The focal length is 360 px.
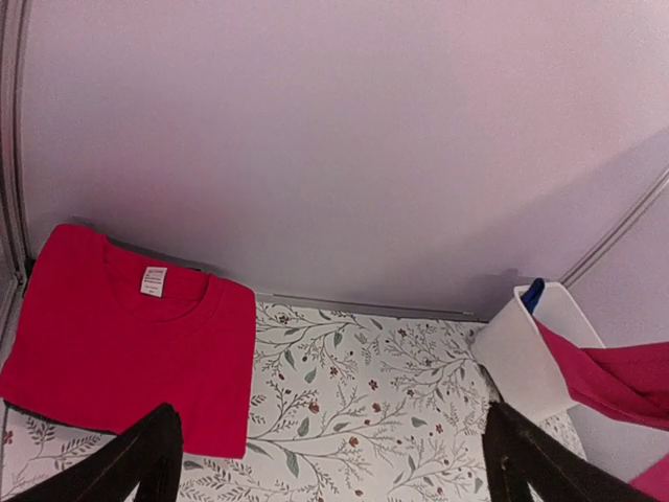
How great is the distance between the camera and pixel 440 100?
385 mm

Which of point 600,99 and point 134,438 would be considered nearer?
point 134,438

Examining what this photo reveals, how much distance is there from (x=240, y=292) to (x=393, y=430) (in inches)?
12.06

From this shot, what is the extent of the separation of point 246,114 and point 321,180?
0.129 meters

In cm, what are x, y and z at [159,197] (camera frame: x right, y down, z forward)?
(-20.6, -5.9, 39.1)

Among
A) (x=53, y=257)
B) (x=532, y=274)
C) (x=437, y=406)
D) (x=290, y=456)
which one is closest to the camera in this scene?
(x=53, y=257)

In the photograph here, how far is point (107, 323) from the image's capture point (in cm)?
30.6

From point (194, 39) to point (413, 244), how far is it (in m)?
0.434

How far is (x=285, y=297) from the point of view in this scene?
57.4 cm

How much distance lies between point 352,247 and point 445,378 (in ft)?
1.030

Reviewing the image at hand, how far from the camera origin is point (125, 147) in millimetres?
333

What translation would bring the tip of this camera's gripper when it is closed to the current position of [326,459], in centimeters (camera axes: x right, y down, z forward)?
(-0.7, 22.5, 31.3)

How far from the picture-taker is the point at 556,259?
761 mm

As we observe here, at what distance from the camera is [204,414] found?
31.8cm

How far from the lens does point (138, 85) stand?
0.289 meters

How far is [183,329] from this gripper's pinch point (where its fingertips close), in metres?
0.314

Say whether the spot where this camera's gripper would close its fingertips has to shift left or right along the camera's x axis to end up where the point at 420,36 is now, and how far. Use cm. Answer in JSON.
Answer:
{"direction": "right", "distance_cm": 9.3}

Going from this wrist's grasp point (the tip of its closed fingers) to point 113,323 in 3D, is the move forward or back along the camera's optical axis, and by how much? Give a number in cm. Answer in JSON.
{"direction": "forward", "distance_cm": 21.8}

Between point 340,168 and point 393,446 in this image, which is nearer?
point 340,168

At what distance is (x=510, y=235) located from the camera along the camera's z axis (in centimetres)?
62.6

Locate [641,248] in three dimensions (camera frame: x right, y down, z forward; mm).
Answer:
(801, 5, 681)

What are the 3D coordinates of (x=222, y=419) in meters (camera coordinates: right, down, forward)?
(-0.112, 0.178, 0.324)

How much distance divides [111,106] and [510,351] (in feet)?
2.440

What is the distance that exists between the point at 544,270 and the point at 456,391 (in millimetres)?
407

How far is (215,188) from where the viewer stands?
40.5cm

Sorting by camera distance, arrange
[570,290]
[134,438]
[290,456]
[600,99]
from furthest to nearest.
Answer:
1. [570,290]
2. [600,99]
3. [290,456]
4. [134,438]

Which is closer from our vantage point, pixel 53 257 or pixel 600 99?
pixel 53 257
